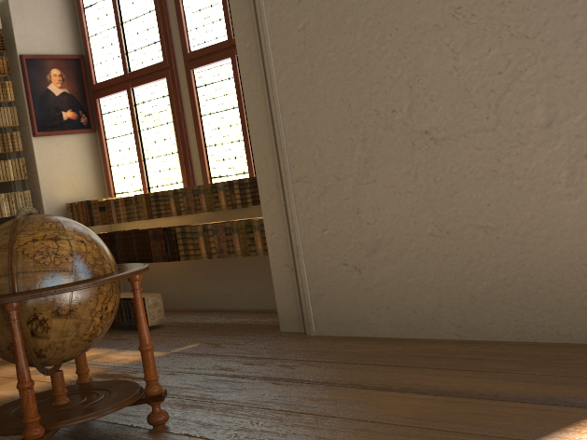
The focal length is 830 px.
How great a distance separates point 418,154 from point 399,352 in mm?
1469

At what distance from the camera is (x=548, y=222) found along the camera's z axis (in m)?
5.46

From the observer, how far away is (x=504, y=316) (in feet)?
19.0

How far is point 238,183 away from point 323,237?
150cm

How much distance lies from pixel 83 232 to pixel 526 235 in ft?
9.51

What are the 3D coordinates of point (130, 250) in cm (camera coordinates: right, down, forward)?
(-185, 34, 950)

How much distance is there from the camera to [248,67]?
7374mm

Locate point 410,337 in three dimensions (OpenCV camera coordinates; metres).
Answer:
(0.91, 0.92, 6.42)

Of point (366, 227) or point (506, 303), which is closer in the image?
point (506, 303)

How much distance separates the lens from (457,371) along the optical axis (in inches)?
206

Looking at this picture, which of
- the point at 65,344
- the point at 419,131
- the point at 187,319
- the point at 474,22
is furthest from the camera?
the point at 187,319

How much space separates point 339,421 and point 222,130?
16.6 ft

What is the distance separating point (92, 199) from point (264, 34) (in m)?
4.54

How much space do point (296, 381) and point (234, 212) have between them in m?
3.79

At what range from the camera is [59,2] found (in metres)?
10.6

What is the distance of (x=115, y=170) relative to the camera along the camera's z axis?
10.6 meters

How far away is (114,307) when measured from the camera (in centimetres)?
498

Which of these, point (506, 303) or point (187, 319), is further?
point (187, 319)

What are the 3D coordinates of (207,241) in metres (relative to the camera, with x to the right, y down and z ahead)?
(-0.88, 0.22, 8.54)

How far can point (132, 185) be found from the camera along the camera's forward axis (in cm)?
1040

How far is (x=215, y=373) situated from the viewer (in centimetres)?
629

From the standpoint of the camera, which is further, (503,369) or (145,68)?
(145,68)

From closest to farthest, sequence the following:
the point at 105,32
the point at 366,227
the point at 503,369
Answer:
the point at 503,369 → the point at 366,227 → the point at 105,32
